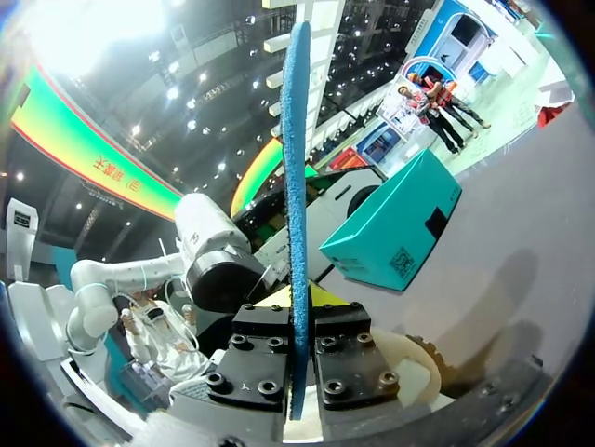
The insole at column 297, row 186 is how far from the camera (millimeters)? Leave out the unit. 75
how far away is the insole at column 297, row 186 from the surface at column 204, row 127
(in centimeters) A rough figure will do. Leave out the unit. 662
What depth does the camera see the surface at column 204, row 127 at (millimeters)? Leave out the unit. 5265
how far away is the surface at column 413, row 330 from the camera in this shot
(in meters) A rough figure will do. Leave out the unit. 0.20
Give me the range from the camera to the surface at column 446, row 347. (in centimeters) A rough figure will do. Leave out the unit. 13
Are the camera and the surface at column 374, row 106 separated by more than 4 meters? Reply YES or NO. YES
